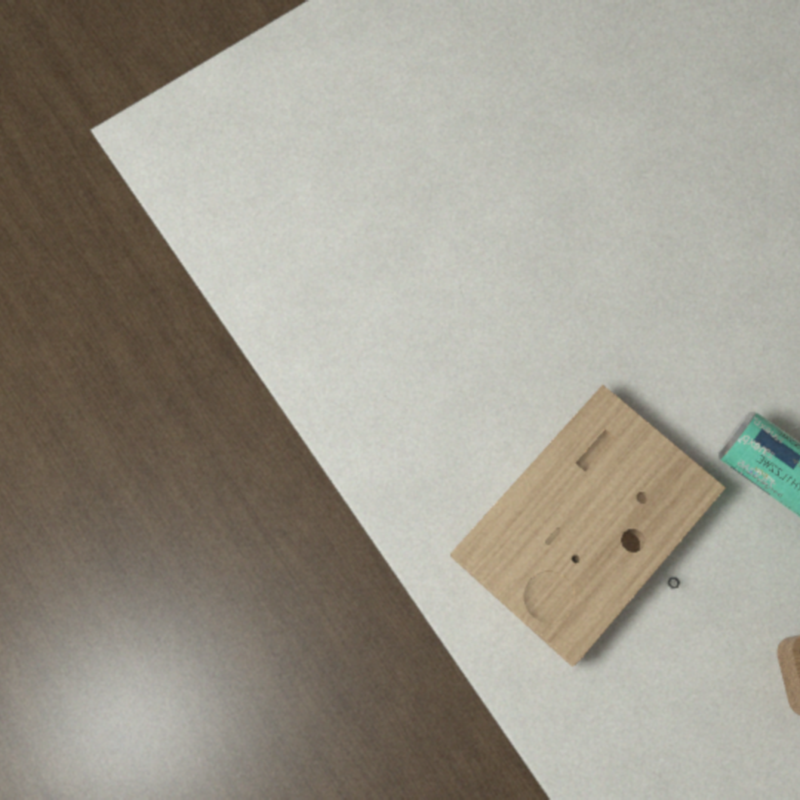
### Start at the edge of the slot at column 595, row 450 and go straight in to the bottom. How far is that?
0.3 inches

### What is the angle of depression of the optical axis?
75°

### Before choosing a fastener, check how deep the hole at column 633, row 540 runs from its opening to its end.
1.0 inches

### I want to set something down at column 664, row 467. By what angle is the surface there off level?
0°

